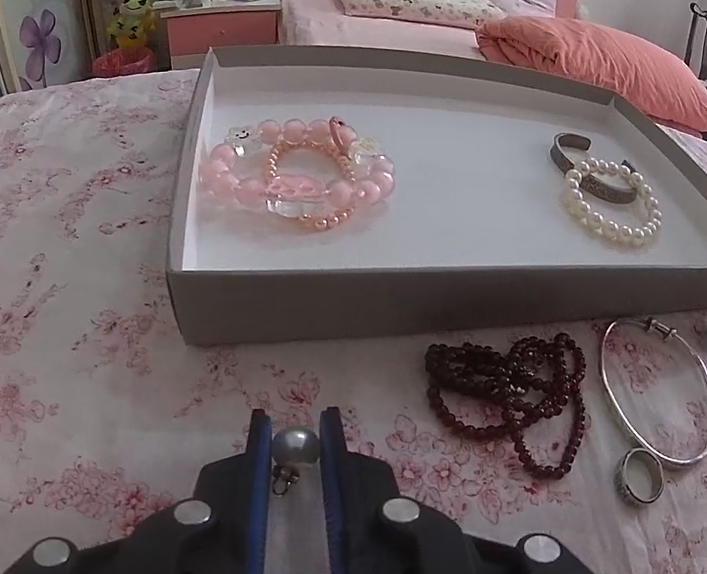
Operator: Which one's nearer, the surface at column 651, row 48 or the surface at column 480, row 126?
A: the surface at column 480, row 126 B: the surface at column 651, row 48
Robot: A
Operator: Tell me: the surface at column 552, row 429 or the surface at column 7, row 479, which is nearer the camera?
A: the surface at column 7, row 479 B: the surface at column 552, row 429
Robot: A
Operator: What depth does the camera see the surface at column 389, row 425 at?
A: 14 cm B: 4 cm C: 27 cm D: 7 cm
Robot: A
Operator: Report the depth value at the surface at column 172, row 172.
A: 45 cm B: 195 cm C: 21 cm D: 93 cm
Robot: C
